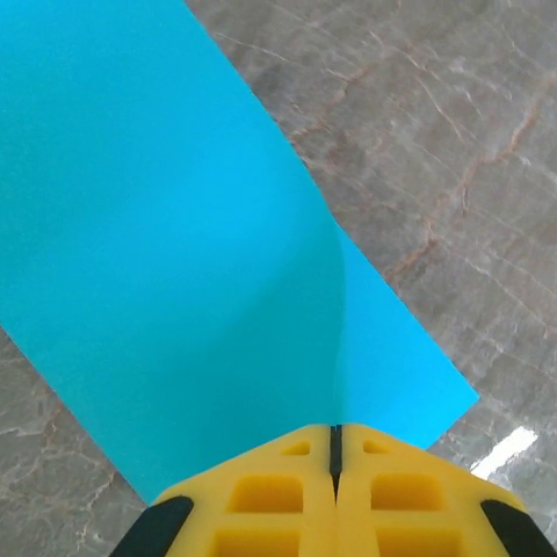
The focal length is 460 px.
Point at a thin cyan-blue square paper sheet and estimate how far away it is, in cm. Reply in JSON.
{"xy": [158, 252], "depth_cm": 13.2}
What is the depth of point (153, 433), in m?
0.13
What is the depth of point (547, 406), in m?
0.15
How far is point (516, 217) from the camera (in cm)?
15.7
